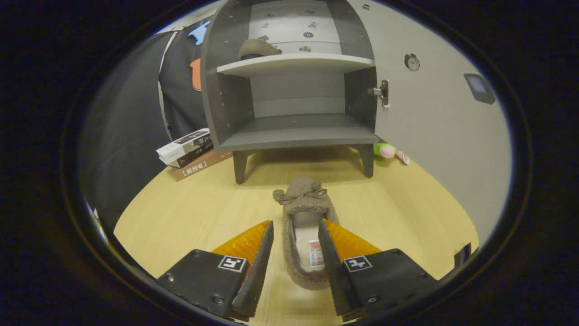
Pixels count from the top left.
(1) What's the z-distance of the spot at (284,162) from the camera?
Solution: It's 0.408 metres away.
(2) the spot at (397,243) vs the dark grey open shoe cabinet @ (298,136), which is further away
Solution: The dark grey open shoe cabinet @ (298,136) is the more distant one.
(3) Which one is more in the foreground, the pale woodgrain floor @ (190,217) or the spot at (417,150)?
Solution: The spot at (417,150) is closest.
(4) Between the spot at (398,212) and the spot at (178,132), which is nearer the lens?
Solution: The spot at (398,212) is closest.
